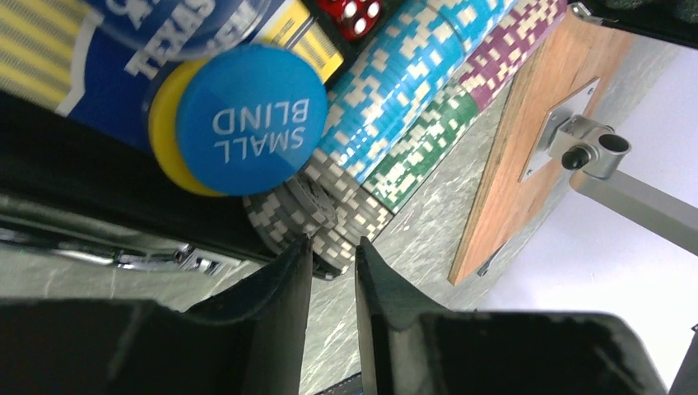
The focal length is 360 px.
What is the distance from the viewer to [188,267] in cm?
13.8

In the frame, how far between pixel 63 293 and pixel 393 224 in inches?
8.74

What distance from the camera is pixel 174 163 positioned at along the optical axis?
106 mm

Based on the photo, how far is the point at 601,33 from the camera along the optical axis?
319 millimetres

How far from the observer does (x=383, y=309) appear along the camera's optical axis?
0.245 ft

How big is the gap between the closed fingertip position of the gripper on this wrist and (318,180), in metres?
0.03

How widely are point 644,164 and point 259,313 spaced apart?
90.5 cm

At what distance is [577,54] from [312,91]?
1.003 feet

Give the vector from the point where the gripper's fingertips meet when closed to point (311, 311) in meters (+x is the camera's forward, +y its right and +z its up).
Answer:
(0.150, -0.025, -0.077)

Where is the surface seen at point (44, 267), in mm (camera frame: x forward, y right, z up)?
(134, -116, -26)

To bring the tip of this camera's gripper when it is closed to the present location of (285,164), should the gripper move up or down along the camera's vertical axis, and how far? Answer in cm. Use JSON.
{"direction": "up", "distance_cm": 3.0}

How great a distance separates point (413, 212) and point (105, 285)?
231mm

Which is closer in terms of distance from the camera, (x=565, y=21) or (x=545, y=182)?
(x=565, y=21)

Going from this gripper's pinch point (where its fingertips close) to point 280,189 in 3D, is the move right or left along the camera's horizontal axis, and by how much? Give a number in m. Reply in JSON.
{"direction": "left", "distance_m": 0.020}

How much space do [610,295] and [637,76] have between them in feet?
1.44

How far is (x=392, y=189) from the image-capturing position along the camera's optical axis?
6.87 inches

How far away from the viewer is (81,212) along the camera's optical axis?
0.09 m

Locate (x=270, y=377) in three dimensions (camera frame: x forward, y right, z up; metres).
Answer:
(0.069, -0.015, -0.035)

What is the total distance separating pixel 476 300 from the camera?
2.595 ft

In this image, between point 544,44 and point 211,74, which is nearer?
point 211,74

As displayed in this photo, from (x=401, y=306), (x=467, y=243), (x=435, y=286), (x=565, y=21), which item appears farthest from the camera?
(x=435, y=286)

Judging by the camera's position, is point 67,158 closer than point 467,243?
Yes

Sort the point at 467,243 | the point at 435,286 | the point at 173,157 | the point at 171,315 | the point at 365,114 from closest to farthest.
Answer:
1. the point at 171,315
2. the point at 173,157
3. the point at 365,114
4. the point at 467,243
5. the point at 435,286

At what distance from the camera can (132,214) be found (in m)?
0.10

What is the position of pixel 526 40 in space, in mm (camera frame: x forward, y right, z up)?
(172, 87, 78)

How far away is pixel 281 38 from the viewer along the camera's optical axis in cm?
11.0

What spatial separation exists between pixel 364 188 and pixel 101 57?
113mm
